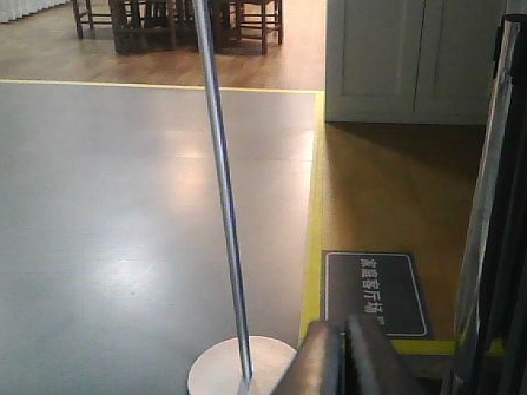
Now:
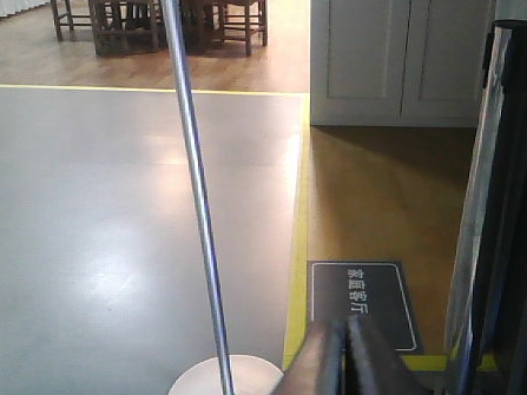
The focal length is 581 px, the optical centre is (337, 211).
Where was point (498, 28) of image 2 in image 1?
[507, 22]
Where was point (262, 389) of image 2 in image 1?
[278, 368]
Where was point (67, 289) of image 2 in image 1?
[92, 274]
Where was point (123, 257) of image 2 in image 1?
[144, 245]
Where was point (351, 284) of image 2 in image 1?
[364, 273]
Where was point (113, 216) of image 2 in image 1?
[135, 206]
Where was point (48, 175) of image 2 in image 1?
[72, 166]
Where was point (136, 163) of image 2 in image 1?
[155, 156]
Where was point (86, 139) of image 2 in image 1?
[107, 133]
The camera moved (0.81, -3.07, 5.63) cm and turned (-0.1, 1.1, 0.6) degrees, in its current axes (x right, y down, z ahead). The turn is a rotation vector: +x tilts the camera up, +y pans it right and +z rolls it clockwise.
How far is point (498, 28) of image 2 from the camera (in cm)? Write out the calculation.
Same point in image 1: (507, 22)
Lens distortion: small
Without the rotation = (507, 22) rotated by (0.1, -1.1, -0.6) degrees = (493, 20)
Disparity in y = 20 − 28 = -8 px, too small to triangulate
Depth ≈ 87.0 cm
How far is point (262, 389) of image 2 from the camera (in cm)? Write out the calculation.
Same point in image 1: (278, 368)
Lens distortion: small
Without the rotation = (278, 368) rotated by (0.1, -1.1, -0.6) degrees = (268, 368)
Disparity in y = 368 − 389 = -21 px
Pixels from centre = 368 − 211 = 157 px
Depth = (focal length × move down − pixels from centre × move ahead) / disparity = (581 × (-3.07) − 157 × 5.63) / (-21) = (-1783.67 − 883.91) / (-21) = -2667.58 / (-21) = 127.0 cm
